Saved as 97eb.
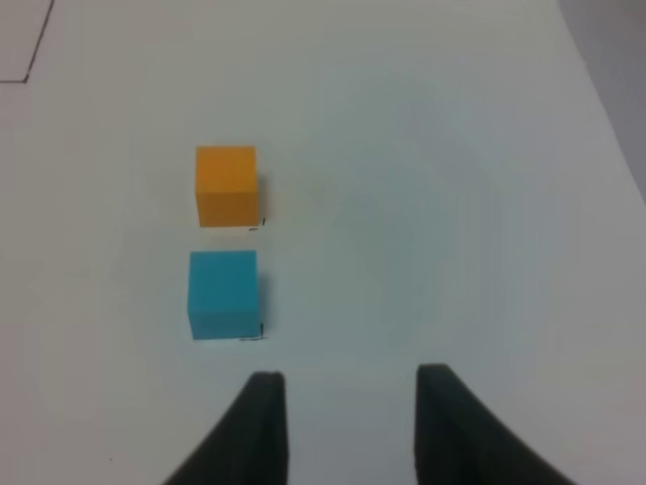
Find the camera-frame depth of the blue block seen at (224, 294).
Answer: About 35.5 cm.
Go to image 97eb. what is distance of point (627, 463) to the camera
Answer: 34.8 cm.
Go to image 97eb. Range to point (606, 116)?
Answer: Maybe 51.8 cm.
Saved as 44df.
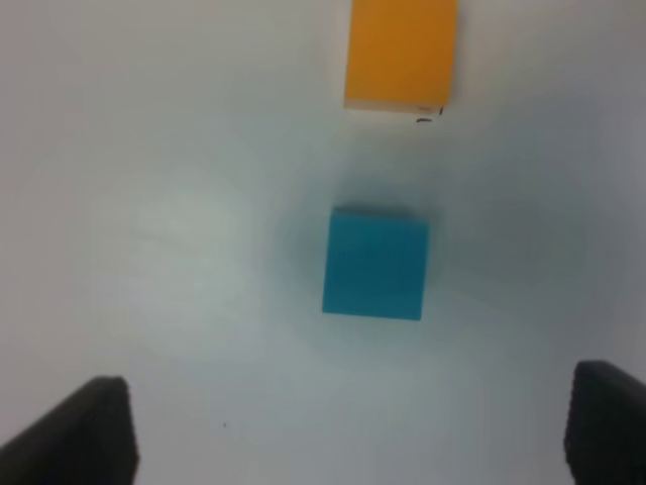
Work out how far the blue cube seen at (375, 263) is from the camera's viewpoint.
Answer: 24.0 cm or so.
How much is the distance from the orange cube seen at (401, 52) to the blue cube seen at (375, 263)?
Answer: Approximately 8.0 cm.
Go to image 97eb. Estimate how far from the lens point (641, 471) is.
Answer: It's 34.6 cm away.
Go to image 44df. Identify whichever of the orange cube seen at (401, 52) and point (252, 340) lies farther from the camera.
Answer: Point (252, 340) is more distant.
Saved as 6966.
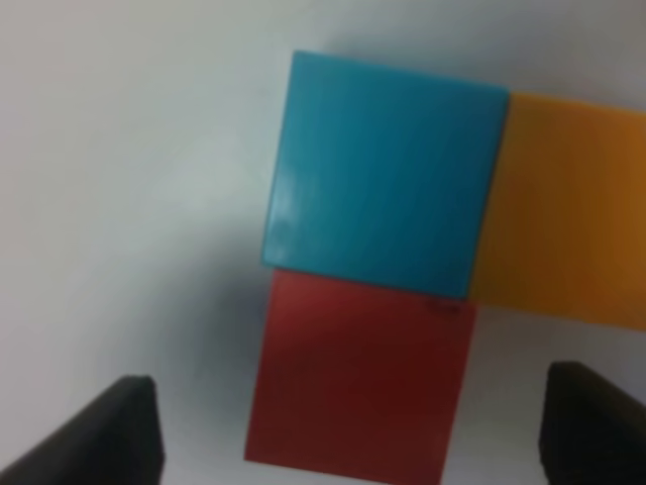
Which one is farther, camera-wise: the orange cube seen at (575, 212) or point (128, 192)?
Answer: Point (128, 192), by depth.
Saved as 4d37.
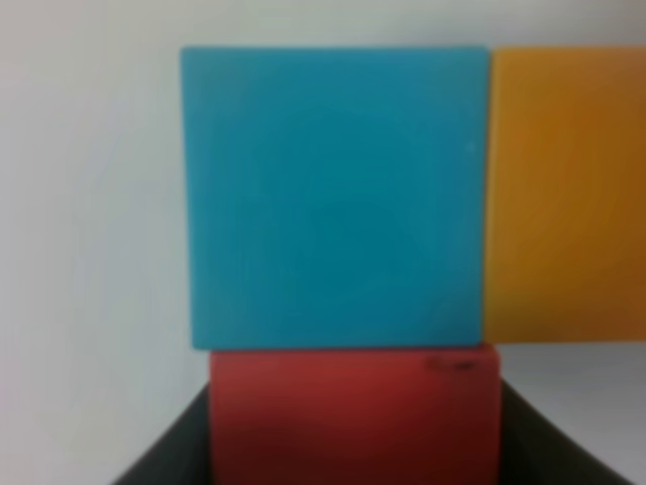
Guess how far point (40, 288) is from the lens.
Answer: I'd estimate 22.8 cm.
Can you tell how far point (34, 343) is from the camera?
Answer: Somewhere near 23.0 cm.
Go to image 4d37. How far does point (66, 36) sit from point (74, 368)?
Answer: It's about 11.9 cm.
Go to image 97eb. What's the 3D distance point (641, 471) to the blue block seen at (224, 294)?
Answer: Estimated: 25.7 cm.
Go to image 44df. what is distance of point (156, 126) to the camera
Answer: About 27.6 cm.
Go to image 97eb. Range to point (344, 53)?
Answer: Its depth is about 54.9 cm.
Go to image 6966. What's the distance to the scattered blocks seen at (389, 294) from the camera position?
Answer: 11.9 cm from the camera.
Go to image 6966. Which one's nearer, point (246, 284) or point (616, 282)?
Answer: point (616, 282)
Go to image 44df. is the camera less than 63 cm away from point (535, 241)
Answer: yep
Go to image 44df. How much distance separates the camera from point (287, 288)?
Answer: Around 28.1 cm.
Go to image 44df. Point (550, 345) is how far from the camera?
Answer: Somewhere near 27.9 cm.
